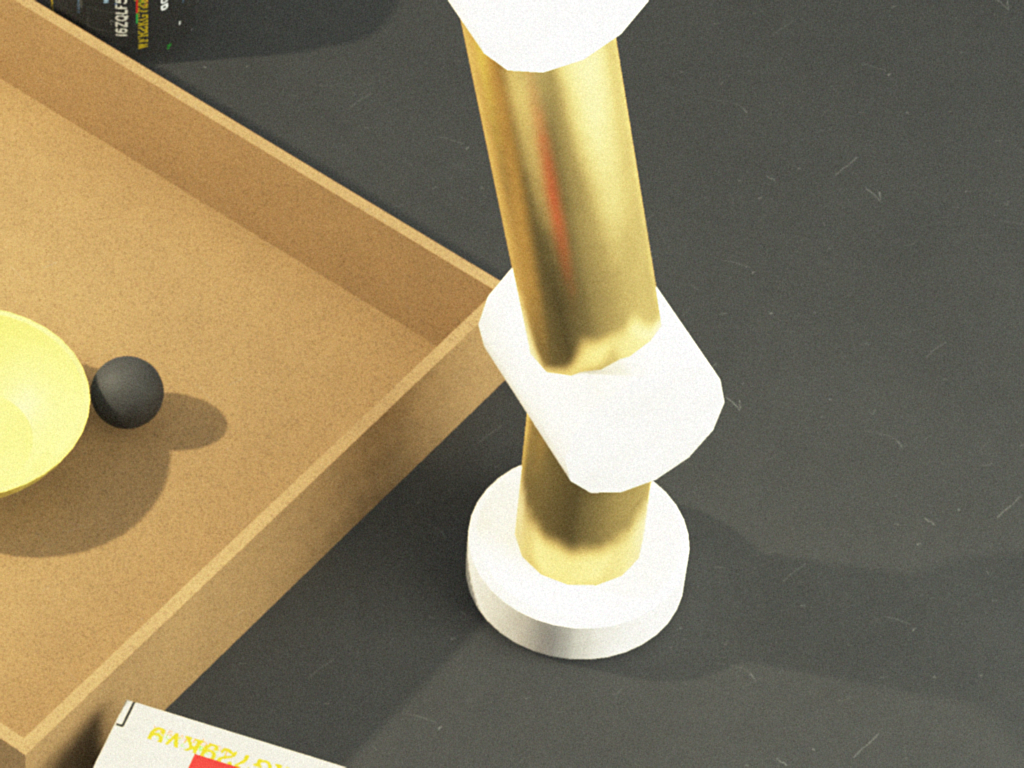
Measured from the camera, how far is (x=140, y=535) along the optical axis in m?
2.241

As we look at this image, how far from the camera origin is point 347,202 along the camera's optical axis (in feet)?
7.583

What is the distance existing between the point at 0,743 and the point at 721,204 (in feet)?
1.944

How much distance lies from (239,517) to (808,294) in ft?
1.194

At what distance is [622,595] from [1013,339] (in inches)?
12.61

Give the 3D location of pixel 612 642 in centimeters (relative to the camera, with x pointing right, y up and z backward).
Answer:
(5.3, -13.5, -219.8)

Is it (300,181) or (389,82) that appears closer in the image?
(300,181)

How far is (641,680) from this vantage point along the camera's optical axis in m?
2.203

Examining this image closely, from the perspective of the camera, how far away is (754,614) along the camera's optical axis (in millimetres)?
2236

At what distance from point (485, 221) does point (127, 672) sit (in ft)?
1.390

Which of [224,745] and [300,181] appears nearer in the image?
[224,745]

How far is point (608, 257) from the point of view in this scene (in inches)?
78.43

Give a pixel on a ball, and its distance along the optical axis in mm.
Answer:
(127, 392), 2259 mm

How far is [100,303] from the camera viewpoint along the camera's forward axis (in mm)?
2346

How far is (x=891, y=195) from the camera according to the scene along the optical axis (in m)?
2.444

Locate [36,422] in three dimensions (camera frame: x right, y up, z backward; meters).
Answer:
(-0.258, -0.021, -2.278)

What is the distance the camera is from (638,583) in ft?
7.220

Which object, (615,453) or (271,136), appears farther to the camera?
(271,136)
